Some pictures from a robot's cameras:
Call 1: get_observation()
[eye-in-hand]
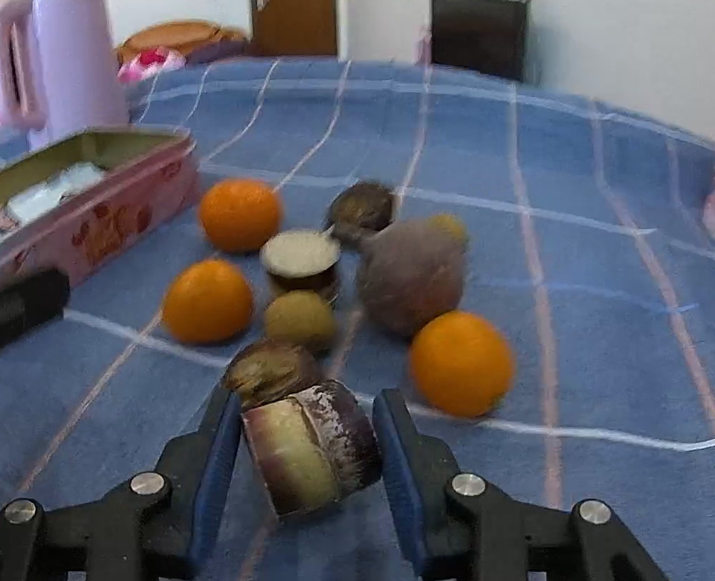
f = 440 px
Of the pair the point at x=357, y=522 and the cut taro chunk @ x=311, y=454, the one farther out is the point at x=357, y=522.
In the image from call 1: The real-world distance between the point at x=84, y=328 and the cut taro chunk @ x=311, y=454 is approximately one hundred forty-seven millimetres.
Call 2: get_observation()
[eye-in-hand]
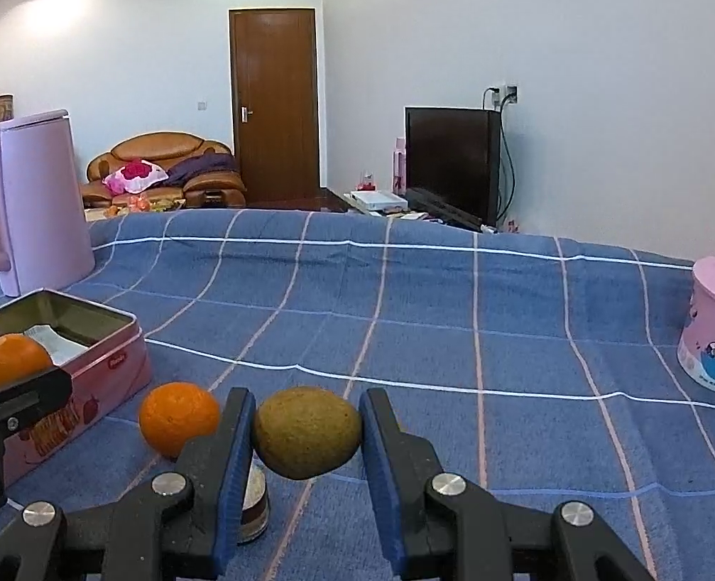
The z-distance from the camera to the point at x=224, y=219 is four hundred eighty-six millimetres.
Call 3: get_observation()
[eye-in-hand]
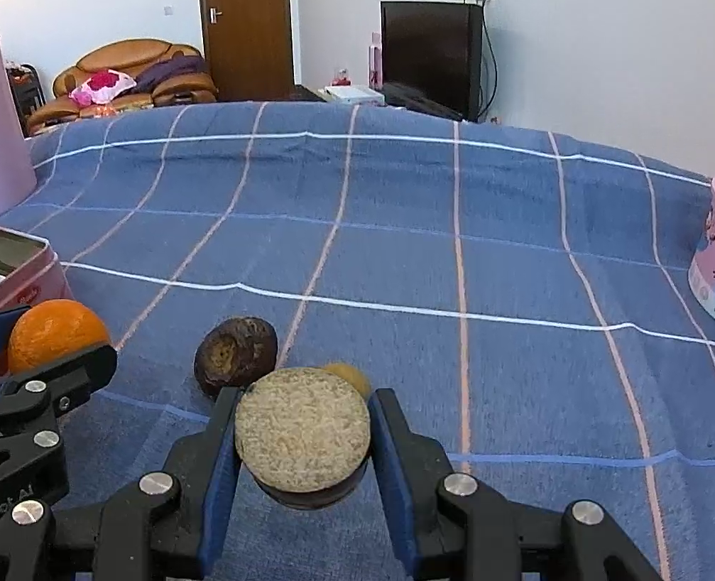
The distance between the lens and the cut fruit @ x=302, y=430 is ninety-nine millimetres.
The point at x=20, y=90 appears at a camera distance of two thousand six hundred twenty-five millimetres.
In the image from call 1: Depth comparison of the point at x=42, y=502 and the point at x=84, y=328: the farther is the point at x=84, y=328.
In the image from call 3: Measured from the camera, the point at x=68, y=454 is one hundred fifty-one millimetres away.
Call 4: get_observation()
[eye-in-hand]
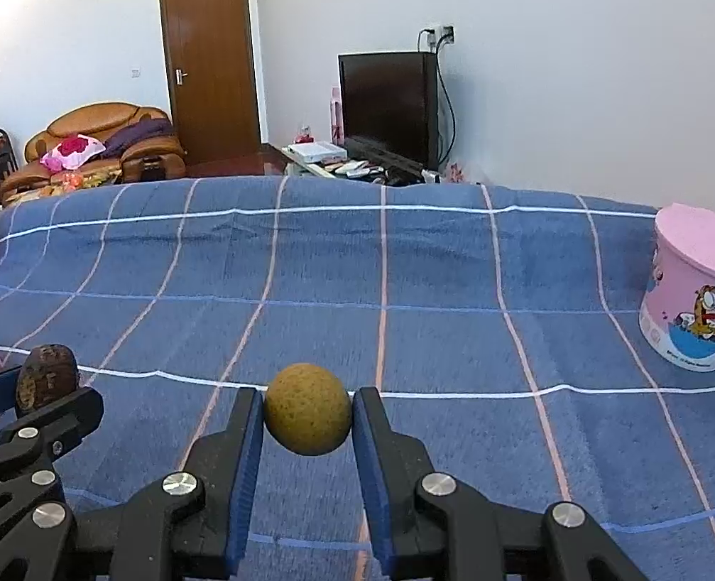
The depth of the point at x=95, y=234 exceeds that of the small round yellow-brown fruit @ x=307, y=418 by two hundred sixty-one millimetres.
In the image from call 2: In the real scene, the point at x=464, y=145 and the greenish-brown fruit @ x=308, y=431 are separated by one thousand seven hundred fifty millimetres, point to point.
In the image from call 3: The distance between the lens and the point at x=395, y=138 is three hundred forty-six millimetres.
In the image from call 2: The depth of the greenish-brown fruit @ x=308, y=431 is one hundred four millimetres.
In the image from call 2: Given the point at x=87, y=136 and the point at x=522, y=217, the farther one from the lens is the point at x=87, y=136.
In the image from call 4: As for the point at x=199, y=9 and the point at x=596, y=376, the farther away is the point at x=199, y=9.
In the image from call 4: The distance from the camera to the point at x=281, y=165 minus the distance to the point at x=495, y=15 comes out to two thousand four hundred ninety millimetres.
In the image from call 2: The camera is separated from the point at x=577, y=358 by three hundred twenty-one millimetres.
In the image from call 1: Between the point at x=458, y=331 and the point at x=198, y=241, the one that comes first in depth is the point at x=458, y=331.
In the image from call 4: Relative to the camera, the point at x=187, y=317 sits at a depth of two hundred ninety-nine millimetres.
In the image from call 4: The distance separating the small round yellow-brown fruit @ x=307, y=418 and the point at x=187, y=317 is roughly two hundred eighteen millimetres.
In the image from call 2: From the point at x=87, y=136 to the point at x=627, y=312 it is four thousand five hundred twenty-eight millimetres.
